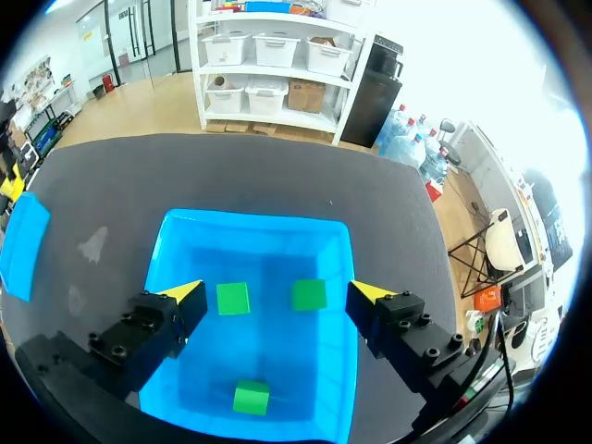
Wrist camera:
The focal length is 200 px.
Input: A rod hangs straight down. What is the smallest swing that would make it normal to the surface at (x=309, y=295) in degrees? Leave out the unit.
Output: 4
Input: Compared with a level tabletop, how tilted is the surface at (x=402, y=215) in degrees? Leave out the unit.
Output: 0
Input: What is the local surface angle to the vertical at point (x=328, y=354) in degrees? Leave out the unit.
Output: 5
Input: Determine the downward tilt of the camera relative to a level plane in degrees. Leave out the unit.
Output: 60
